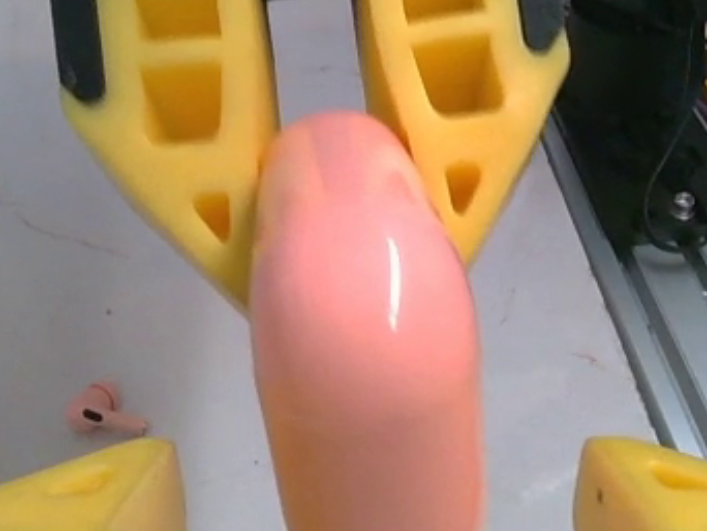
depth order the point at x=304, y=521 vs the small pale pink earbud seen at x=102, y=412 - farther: The small pale pink earbud seen at x=102, y=412.
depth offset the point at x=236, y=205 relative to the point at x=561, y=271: -26.2 cm.
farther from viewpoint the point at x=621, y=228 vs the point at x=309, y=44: The point at x=309, y=44.
